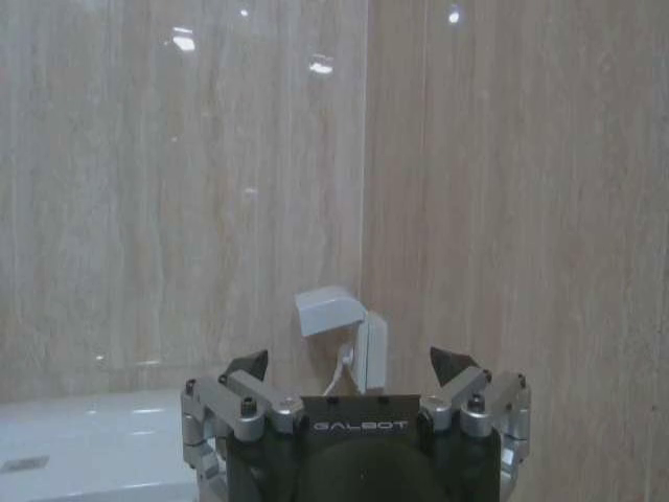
<question>What is the distance between the camera and point <536, 206>?
A) 43.3 cm
B) 29.9 cm</question>
<answer>B</answer>
<question>How far is point <558, 453> from where the picture was taken?
A) 27.6 cm
B) 55.5 cm</question>
<answer>A</answer>
<question>I'm trying to figure out if point <647, 327> or point <45, 194> is closer to the camera. Which?
A) point <45, 194>
B) point <647, 327></question>
<answer>B</answer>
